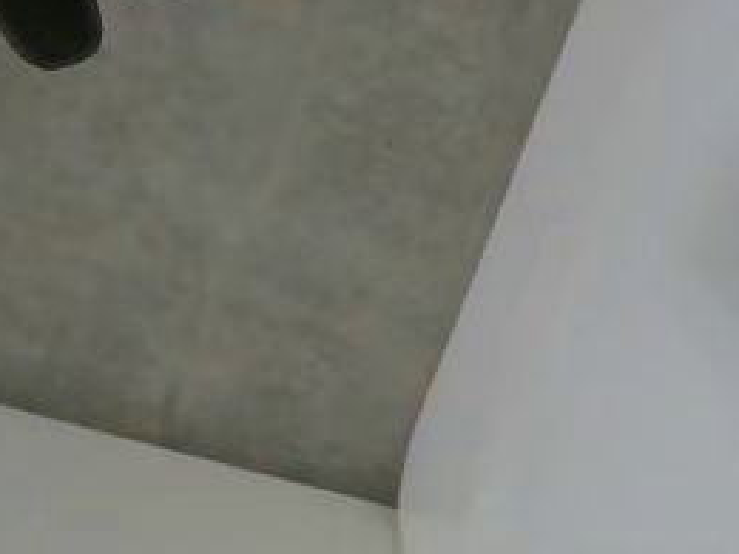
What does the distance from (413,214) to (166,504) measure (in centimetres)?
19.8

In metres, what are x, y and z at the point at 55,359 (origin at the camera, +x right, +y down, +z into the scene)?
(-0.170, 0.046, 0.627)

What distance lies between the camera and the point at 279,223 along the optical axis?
0.605m

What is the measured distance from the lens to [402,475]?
65.7 centimetres

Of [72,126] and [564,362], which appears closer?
[564,362]

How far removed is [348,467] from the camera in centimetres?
65.3

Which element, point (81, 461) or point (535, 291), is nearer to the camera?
point (535, 291)

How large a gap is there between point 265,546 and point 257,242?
0.525ft

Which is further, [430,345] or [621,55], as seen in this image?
[430,345]

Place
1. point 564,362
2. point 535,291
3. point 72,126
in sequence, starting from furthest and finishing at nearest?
1. point 72,126
2. point 535,291
3. point 564,362

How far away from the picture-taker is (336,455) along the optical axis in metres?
0.651

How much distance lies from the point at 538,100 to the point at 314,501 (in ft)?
0.822

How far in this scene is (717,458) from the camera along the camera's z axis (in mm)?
271

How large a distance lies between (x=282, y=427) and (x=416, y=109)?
19.8 cm

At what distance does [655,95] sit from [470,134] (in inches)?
7.67

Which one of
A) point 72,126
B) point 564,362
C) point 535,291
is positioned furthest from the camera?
point 72,126

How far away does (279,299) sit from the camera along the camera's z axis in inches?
24.37

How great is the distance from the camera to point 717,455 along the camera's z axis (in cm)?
27.1

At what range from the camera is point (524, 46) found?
0.576 m

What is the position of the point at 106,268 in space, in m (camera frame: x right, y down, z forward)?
(-0.138, -0.004, 0.610)

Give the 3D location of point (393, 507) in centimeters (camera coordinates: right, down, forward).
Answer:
(1.5, 13.6, 65.8)

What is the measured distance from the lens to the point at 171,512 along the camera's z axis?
0.574 metres

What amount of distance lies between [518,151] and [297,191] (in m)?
0.119
